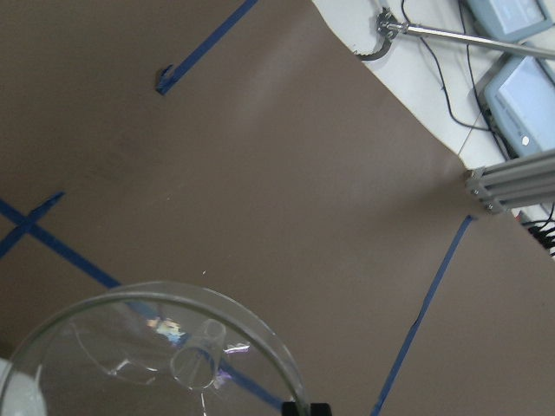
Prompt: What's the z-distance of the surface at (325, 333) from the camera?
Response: 44.0cm

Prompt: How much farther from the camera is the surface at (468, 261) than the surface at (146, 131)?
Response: 14.7cm

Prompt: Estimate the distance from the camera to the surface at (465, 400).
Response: 50.4cm

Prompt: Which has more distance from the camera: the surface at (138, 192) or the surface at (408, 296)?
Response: the surface at (408, 296)

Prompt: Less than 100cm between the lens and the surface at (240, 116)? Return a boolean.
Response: true

